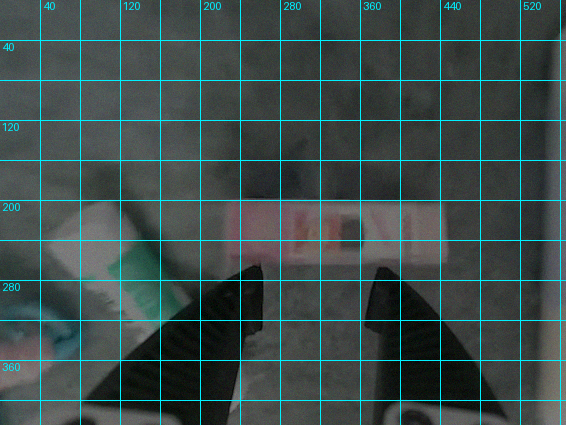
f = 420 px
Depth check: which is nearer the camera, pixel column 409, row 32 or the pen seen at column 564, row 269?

pixel column 409, row 32

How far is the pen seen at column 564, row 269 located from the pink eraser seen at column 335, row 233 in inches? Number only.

3

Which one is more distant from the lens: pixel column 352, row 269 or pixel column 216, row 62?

pixel column 352, row 269

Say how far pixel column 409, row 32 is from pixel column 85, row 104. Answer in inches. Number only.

3

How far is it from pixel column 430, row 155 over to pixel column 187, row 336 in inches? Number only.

3

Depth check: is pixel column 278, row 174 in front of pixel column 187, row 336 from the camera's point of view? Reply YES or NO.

NO

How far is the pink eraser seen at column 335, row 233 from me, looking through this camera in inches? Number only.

4

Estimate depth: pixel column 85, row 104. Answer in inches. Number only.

5

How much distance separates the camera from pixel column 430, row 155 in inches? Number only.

5

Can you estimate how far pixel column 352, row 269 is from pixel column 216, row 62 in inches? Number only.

3

